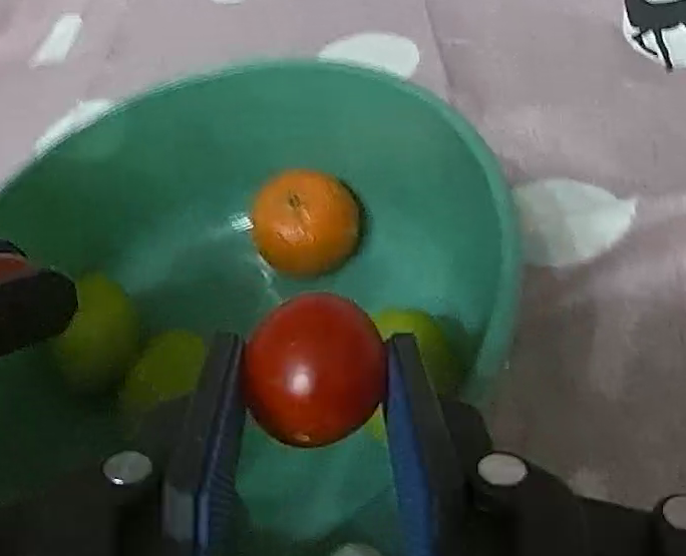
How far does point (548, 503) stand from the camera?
0.241ft

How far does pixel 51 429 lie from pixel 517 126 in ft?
0.822

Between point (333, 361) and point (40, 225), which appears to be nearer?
point (333, 361)

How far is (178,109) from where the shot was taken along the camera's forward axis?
0.798 feet

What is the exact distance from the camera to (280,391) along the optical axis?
109 millimetres

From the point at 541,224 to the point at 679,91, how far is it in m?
0.135

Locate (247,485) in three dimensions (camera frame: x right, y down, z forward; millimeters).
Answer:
(-32, 72, 202)

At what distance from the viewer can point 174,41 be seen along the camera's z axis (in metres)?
0.424

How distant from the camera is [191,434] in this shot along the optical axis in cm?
8.8

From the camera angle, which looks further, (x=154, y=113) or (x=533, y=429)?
(x=154, y=113)

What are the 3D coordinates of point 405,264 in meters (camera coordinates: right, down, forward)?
(0.024, -0.005, 0.235)

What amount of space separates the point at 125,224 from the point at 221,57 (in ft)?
0.599

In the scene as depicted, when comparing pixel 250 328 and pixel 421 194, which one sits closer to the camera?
pixel 421 194

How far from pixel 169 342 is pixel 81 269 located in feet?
0.230

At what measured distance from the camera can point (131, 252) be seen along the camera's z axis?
26.7cm

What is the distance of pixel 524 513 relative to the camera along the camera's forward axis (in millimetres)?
72

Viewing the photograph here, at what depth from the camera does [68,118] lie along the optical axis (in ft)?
1.314

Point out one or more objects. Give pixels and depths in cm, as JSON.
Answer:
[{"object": "red tomato", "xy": [311, 371], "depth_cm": 10.9}]
